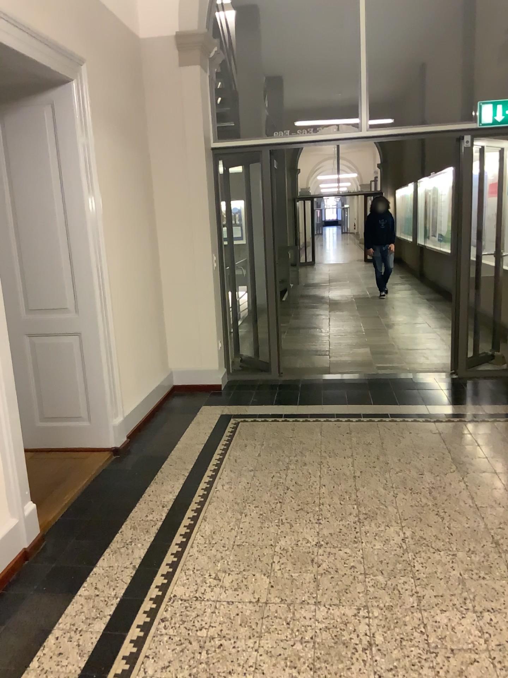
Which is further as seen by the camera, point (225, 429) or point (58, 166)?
point (225, 429)

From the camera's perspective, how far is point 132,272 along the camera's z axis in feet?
14.3

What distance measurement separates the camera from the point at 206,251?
16.2 feet

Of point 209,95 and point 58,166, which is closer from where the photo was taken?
point 58,166

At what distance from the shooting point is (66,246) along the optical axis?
3.54m

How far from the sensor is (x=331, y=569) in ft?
7.98

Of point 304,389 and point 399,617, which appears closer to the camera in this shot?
point 399,617

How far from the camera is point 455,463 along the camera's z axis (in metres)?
3.38

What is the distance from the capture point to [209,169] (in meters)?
4.84

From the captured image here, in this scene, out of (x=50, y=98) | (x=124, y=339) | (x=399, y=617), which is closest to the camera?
(x=399, y=617)

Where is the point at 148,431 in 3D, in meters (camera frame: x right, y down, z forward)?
(-0.77, 0.74, 4.14)

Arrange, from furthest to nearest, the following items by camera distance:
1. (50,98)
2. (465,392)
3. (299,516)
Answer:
(465,392) → (50,98) → (299,516)

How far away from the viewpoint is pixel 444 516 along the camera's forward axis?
2.81 metres

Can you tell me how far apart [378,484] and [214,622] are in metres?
1.35

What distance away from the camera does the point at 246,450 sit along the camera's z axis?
374 cm

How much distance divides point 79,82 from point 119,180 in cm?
81

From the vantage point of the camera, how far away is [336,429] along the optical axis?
4043 mm

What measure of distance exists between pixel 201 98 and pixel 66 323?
7.51 ft

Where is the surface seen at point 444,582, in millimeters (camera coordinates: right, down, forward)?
(790, 1035, 2320)

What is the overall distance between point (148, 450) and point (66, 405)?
626 mm

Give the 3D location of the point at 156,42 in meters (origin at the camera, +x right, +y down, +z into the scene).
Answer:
(-0.79, -2.35, 4.58)

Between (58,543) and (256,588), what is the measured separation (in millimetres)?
1025

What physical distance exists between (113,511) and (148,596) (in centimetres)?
77
